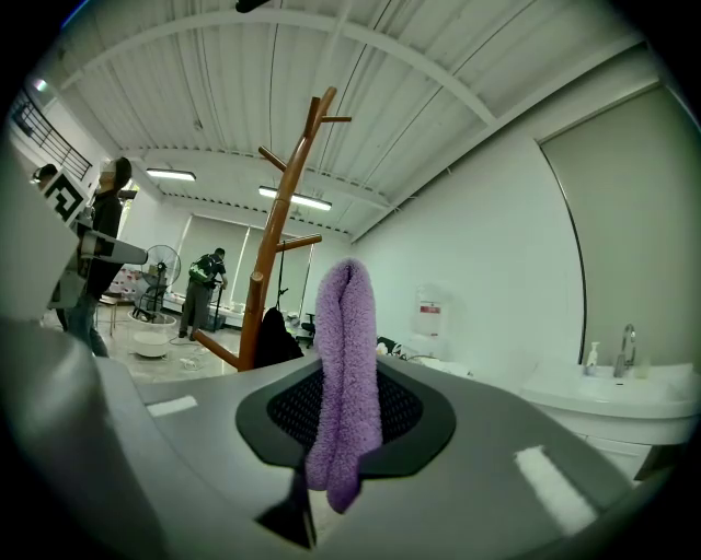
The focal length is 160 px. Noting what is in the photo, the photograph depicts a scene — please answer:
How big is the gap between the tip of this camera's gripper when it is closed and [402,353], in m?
1.59

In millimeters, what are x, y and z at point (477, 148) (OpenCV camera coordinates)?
(1320, -1335, 1241)

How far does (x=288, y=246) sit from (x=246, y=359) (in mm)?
212

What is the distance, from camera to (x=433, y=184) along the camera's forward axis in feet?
6.11

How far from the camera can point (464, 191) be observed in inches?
55.02

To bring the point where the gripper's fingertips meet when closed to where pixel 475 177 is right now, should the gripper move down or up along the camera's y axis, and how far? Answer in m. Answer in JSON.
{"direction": "up", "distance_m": 1.012}

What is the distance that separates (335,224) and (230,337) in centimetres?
324.8

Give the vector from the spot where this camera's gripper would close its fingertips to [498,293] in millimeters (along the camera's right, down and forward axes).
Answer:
(1111, 89, 895)

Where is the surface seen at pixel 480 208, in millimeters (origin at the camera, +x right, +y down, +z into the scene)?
(1170, -605, 1230)

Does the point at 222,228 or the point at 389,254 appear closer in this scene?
the point at 389,254

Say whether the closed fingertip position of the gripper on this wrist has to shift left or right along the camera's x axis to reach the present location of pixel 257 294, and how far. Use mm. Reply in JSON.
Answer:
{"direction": "left", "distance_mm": 122}

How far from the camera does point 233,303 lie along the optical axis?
129.06 inches

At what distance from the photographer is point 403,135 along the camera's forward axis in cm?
142.2

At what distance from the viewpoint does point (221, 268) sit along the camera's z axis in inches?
91.37

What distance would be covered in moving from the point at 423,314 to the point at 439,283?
1.293ft

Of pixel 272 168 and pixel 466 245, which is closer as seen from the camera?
pixel 466 245

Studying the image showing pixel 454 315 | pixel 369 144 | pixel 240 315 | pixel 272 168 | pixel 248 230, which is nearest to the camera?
pixel 454 315

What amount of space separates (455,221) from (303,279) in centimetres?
336.7

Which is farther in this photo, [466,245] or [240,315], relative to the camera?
[240,315]

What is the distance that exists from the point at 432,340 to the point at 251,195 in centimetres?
381.7

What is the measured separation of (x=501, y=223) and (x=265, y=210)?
4137mm

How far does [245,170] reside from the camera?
6.418 feet

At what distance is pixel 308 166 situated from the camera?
2.08m

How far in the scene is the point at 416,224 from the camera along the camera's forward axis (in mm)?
2063

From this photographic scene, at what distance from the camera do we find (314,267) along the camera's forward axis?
3945mm

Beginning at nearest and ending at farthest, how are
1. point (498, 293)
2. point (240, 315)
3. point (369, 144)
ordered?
1. point (498, 293)
2. point (369, 144)
3. point (240, 315)

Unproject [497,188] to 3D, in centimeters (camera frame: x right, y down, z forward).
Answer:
(126.6, -74.7, 106.4)
